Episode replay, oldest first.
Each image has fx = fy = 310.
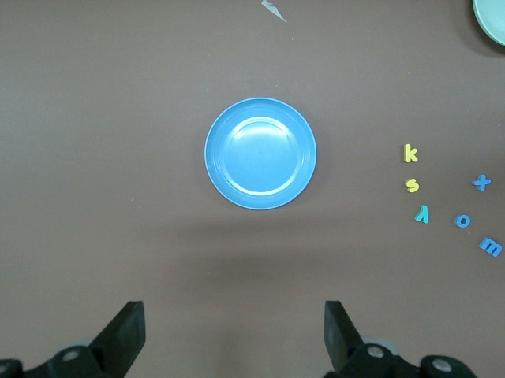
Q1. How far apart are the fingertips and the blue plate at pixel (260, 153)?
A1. 16.3 inches

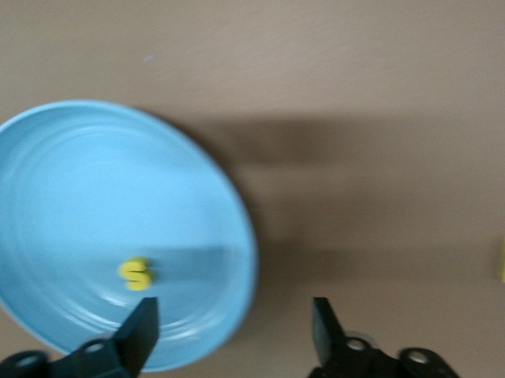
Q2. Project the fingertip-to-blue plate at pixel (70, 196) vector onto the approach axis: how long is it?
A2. 1.9 inches

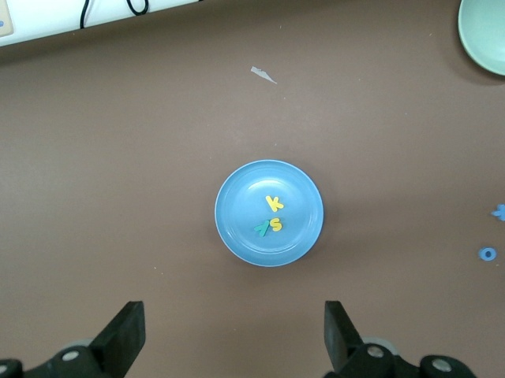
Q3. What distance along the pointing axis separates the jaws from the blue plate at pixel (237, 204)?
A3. 16.3 inches

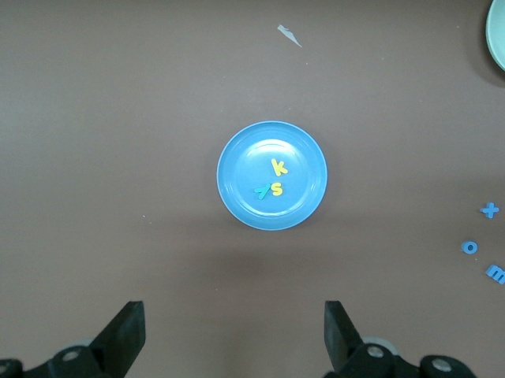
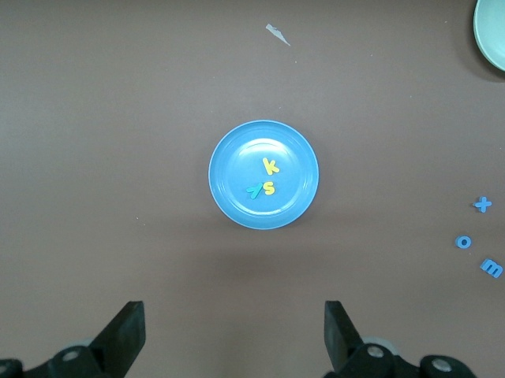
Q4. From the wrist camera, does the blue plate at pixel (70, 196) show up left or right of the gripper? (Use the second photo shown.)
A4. left

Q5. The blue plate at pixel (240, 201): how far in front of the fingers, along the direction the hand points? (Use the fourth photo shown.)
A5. 16.0 inches

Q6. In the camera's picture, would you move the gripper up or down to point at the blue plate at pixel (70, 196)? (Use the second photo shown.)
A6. up

